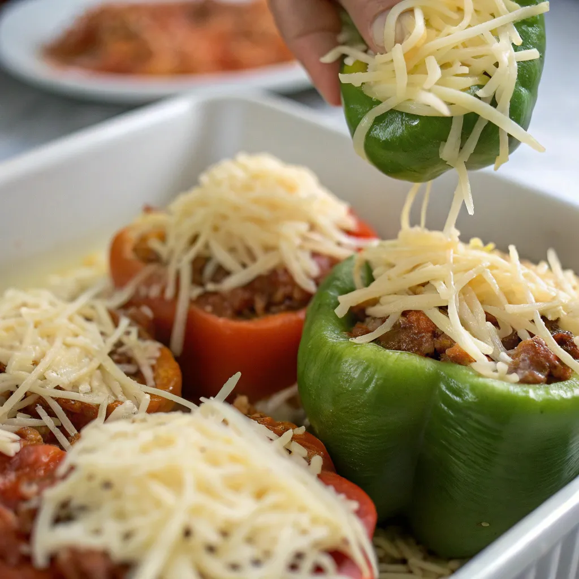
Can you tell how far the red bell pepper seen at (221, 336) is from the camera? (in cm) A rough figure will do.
Depth: 38 centimetres.
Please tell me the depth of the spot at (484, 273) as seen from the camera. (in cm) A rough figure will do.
I'd say 33 centimetres.
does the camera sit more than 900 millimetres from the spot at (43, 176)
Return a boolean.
False
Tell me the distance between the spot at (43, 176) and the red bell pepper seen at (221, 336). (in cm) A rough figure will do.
Close to 10 centimetres.
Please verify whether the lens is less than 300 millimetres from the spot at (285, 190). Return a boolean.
False
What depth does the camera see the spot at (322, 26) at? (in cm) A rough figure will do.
The spot at (322, 26) sits about 39 centimetres away.
